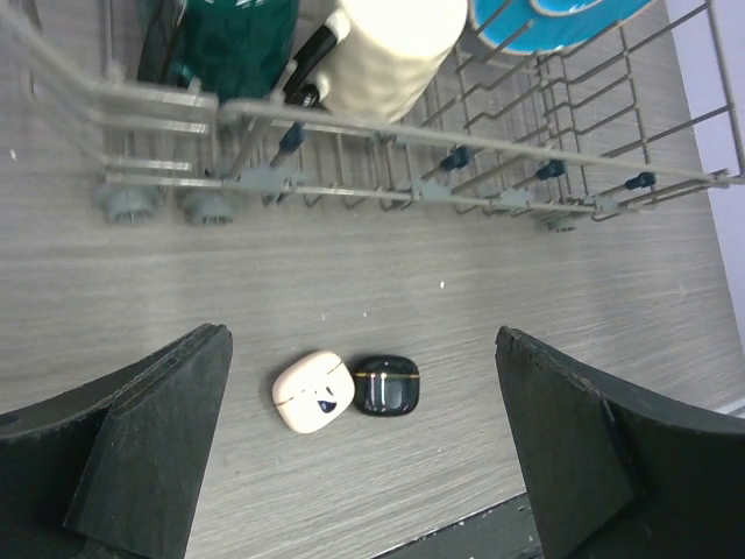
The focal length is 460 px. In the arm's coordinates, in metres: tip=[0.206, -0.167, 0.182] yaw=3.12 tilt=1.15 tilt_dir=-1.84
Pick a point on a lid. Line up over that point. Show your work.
Lid: pixel (410, 28)
Going straight down, the gripper lands at: (237, 359)
Gap right in the picture ≈ 0.052 m
Gap up in the picture ≈ 0.174 m
Picture right, in the arm's axes = (cos(yaw), sin(yaw)) = (cos(3.12), sin(3.12)) = (-1.000, 0.022)
Picture up, in the arm's axes = (-sin(yaw), cos(yaw)) = (-0.022, -1.000)
Move = gap right * picture right + gap up * picture up = 0.052 * (-1.000, 0.022) + 0.174 * (-0.022, -1.000) = (-0.056, -0.173) m
Goal = tip + move = (0.206, -0.167) + (-0.056, -0.173) = (0.150, -0.340) m
Distance to move = sqrt((-0.056)^2 + (-0.173)^2) = 0.182 m
Lined up before the move (within 0.02 m)? 0.182 >= 0.02, so no
